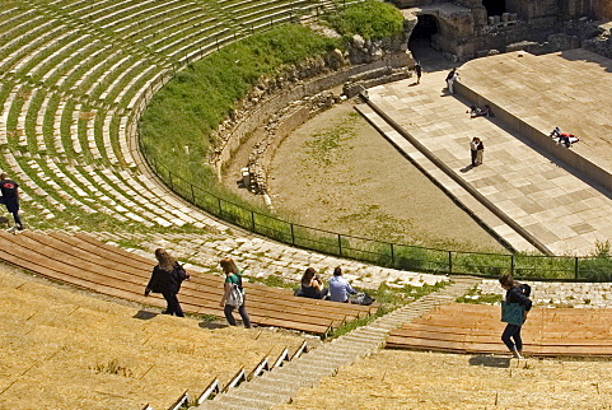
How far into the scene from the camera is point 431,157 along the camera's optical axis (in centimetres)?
2286

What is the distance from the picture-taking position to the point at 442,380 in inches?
352

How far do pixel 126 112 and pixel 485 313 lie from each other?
1406 cm

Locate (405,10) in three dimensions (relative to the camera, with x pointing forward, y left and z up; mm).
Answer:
(32073, -4167, 8162)

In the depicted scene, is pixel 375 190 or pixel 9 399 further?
pixel 375 190

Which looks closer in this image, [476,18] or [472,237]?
[472,237]

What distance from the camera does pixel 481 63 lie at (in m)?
28.4

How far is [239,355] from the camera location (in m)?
9.60

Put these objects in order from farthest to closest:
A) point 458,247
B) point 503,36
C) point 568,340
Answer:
point 503,36
point 458,247
point 568,340

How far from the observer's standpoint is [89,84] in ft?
77.4

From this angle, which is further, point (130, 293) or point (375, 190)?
point (375, 190)

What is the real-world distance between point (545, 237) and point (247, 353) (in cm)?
1038

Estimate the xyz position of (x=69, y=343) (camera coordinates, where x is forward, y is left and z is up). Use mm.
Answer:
(9338, 2605, -1530)

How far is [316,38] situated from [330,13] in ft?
6.84

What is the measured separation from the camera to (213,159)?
23.1m

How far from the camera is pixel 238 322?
11.2 metres

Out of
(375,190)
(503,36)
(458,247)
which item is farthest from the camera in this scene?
(503,36)

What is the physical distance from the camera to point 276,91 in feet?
90.5

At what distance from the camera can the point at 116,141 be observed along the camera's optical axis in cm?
2083

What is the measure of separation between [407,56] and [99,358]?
77.2ft

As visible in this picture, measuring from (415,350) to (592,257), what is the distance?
6531mm

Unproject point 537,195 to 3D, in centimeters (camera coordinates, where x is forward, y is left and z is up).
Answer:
(1985, -608, 24)

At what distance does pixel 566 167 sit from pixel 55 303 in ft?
48.6
